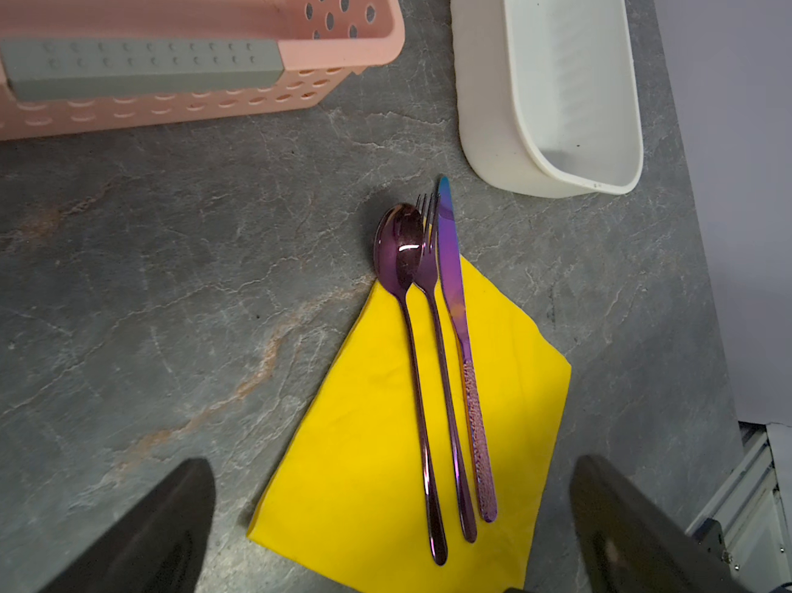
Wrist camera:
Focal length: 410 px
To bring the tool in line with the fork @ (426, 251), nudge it right.
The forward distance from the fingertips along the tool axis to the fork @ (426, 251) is 18.5 centimeters.
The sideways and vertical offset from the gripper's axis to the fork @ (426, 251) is 3.2 centimeters to the right and 3.7 centimeters down.
